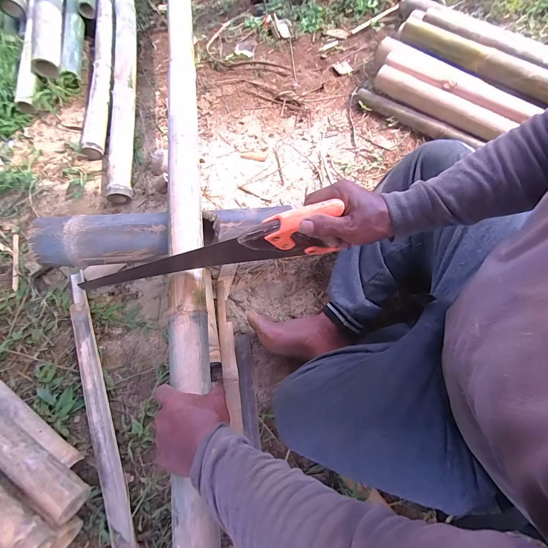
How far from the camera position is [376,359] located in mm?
479

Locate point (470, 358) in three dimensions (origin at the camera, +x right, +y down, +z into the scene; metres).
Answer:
(0.168, 0.072, 0.263)

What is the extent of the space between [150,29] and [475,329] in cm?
154.4

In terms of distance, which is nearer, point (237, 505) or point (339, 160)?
point (237, 505)

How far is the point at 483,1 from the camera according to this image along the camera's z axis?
108.1 centimetres

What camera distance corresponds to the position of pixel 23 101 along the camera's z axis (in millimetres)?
1023

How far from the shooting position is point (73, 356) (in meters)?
0.659

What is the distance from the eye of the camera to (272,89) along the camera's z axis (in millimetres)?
1012

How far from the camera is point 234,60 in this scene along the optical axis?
1.097 meters

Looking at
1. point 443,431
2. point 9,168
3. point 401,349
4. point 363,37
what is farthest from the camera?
point 363,37

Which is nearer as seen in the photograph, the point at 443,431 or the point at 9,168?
the point at 443,431

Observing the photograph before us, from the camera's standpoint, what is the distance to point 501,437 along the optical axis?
190 millimetres

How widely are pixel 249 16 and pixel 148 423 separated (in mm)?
1426

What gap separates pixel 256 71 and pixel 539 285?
1.137 m

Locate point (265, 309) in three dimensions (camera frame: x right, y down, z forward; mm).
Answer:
(-18, 79, 681)

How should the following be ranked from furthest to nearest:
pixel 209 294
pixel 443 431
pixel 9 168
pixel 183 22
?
pixel 9 168 > pixel 183 22 > pixel 209 294 > pixel 443 431

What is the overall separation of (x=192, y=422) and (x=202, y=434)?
0.067 ft

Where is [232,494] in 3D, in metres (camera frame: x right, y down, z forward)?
(-0.040, 0.215, 0.299)

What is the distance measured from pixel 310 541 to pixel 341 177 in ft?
2.590

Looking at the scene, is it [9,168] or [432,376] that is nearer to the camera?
[432,376]

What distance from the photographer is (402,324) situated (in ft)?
1.950

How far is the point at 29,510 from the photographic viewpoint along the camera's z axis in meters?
0.447

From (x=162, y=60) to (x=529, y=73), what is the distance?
45.48 inches
